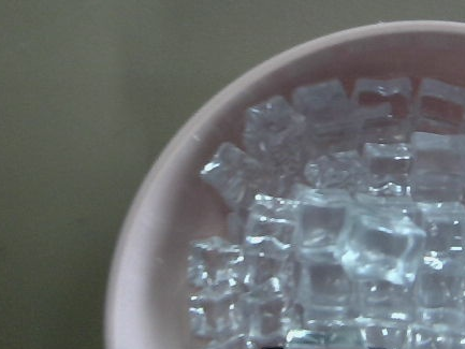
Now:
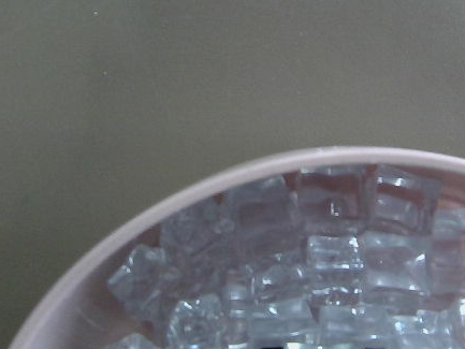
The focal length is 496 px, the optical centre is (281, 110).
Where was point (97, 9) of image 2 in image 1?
out of view
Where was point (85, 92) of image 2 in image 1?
[167, 41]
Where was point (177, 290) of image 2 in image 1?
[253, 185]
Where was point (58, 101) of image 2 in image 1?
[145, 49]
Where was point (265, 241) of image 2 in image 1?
[327, 142]
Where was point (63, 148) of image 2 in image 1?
[148, 89]
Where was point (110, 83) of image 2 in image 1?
[187, 32]
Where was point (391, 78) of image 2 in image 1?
hidden
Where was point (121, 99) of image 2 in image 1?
[197, 46]
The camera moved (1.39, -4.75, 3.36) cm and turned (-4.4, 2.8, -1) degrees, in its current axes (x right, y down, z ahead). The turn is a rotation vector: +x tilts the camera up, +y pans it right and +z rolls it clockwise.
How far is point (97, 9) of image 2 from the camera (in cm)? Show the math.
In image 1: out of view, so can't triangulate
Depth ≈ 20.5 cm
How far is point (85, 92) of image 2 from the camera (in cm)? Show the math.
In image 1: (167, 41)
Lens distortion: small
Corrected for the turn = (167, 41) rotated by (4.4, -2.8, 1) degrees = (141, -2)
Shift in y = -2 - 92 = -94 px
Pixels from centre = -2 - 110 = -112 px
Depth = (focal length * move down - pixels from centre * move ahead) / shift = (496 * (-4.75) - (-112) * 3.36) / (-94) = (-2356 - (-376.32)) / (-94) = -1979.68 / (-94) = 21.1 cm
